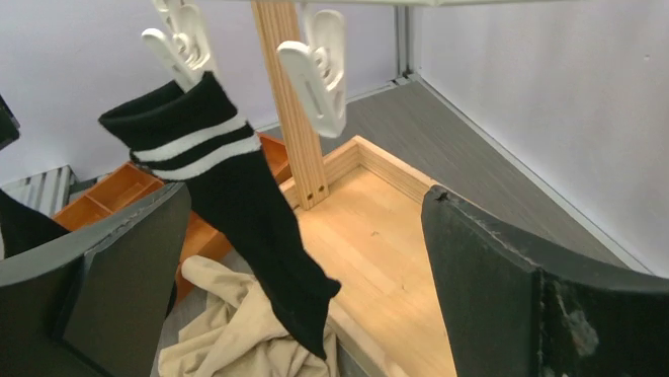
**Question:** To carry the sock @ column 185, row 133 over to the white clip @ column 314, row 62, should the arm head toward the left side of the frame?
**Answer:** no

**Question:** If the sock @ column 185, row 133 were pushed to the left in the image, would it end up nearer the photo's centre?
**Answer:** no

